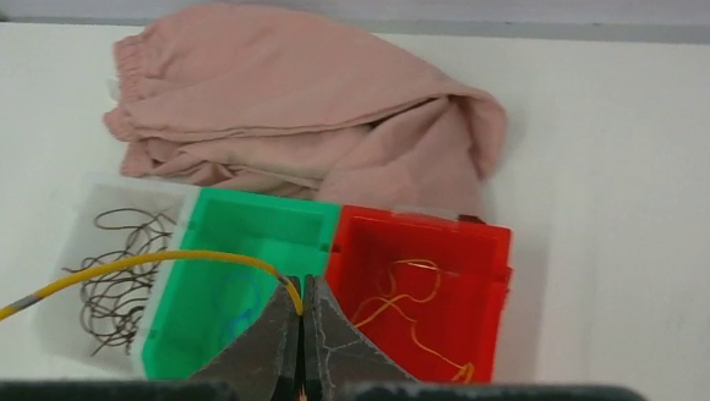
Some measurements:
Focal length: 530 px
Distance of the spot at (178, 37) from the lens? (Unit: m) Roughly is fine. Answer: 0.55 m
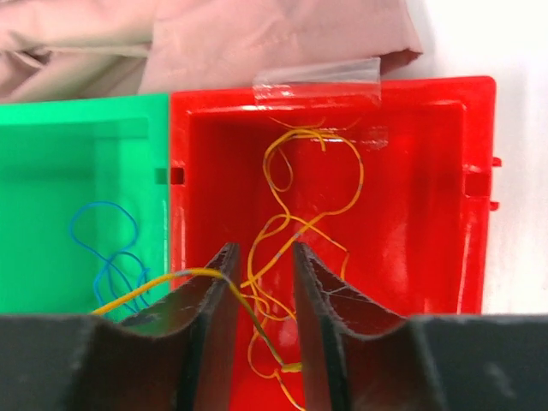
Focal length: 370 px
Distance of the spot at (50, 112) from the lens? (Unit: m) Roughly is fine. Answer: 0.17 m
